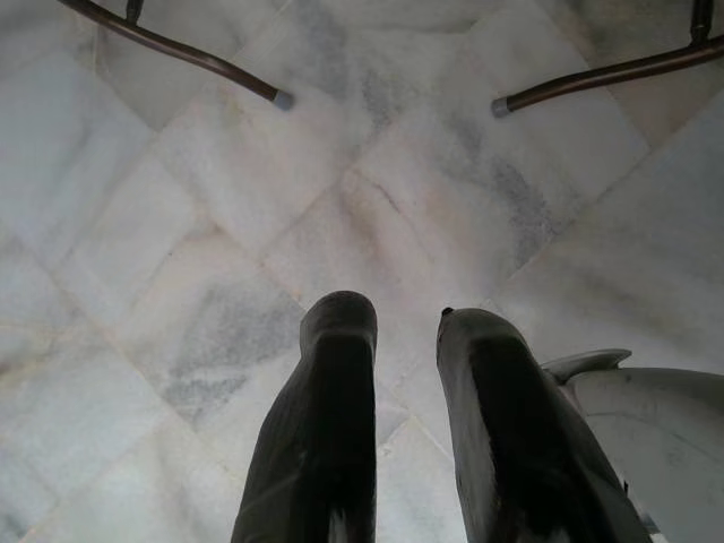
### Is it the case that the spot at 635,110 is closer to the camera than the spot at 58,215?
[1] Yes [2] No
1

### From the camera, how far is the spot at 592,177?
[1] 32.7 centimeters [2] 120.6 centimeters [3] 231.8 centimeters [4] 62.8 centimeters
4

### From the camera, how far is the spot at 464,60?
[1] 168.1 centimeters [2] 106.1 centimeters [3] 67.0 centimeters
3

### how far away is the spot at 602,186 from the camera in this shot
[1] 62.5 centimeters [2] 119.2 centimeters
1

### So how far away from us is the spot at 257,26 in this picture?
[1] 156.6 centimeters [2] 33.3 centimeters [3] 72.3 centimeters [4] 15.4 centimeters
3

